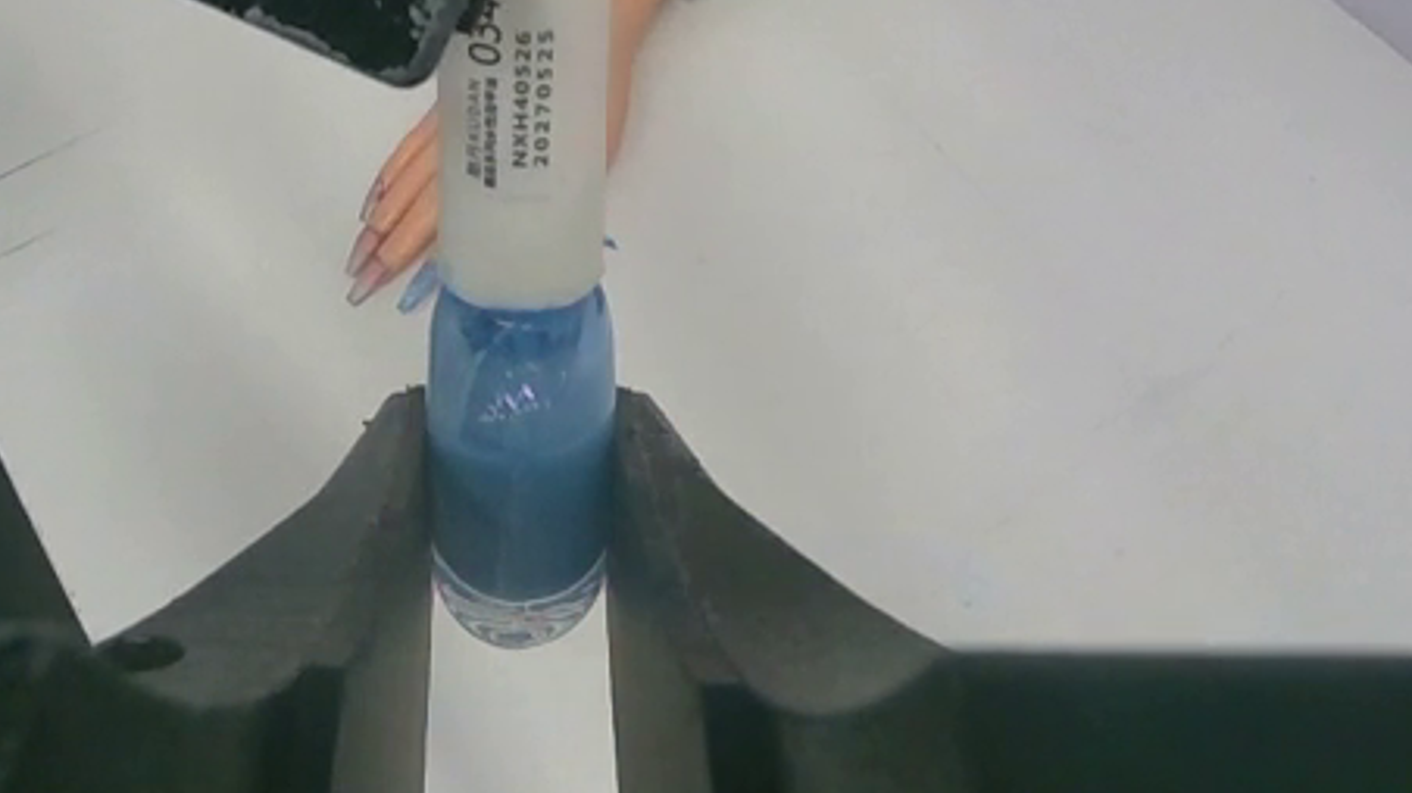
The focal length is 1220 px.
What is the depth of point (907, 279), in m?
0.56
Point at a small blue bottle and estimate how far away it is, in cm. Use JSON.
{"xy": [520, 448], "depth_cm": 12.1}
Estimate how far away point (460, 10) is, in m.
0.09
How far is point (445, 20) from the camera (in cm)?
9.1
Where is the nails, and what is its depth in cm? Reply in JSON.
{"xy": [363, 285], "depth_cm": 54.8}
